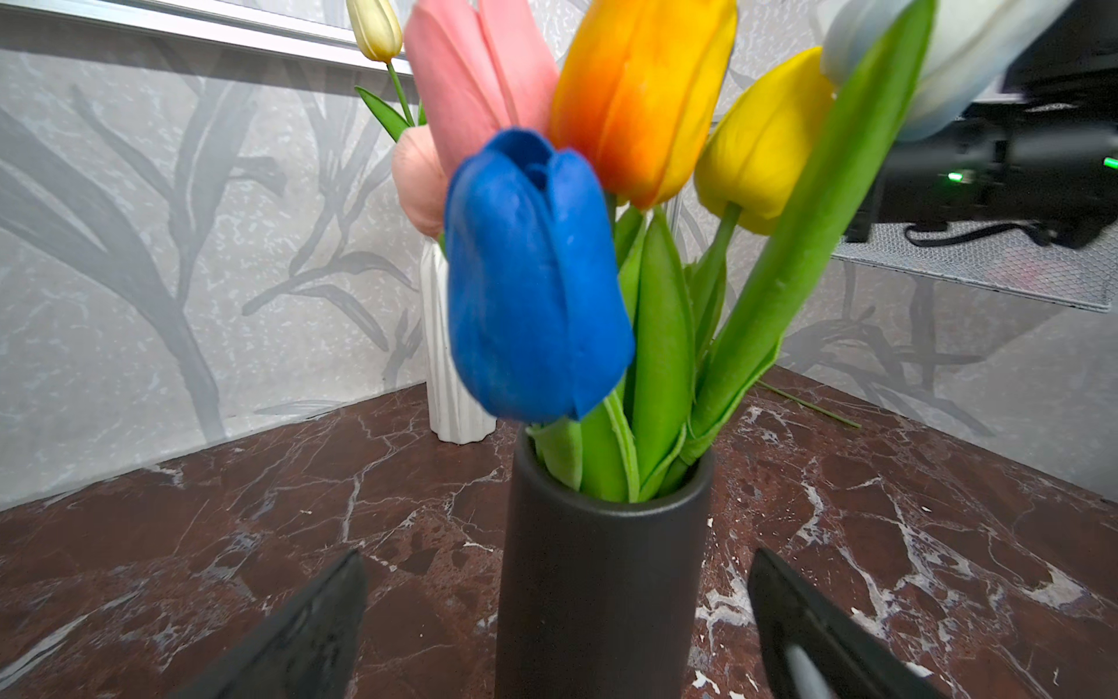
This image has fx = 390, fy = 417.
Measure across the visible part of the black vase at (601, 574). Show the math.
Actual size ≈ 6.8 cm
Edges: (503, 564), (698, 584)
Apparent size = sqrt((698 - 503)^2 + (584 - 564)^2) = 196 px
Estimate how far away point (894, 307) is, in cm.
60.9
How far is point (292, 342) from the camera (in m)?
0.50
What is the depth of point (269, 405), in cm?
50.3
